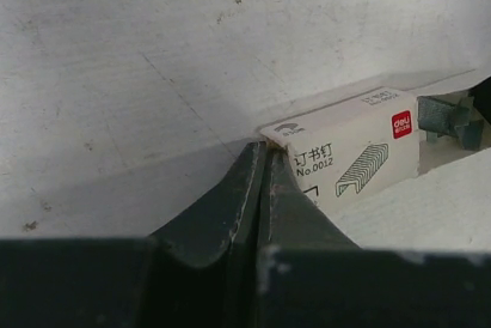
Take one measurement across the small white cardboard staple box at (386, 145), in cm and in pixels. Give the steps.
Real span ≈ 3.2 cm
Endpoints: (368, 92), (398, 181)
Span in the image = sqrt((398 - 368)^2 + (181 - 92)^2) = 94 px
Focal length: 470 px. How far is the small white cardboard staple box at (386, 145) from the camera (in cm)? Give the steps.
Distance from the camera = focal length * real span / span in the image = 470 * 3.2 / 94 = 16.0 cm
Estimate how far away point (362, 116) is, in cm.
14.8
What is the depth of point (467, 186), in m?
0.207
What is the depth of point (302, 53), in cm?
15.4
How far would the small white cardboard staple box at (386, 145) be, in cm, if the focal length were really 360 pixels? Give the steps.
Distance from the camera = focal length * real span / span in the image = 360 * 3.2 / 94 = 12.3 cm
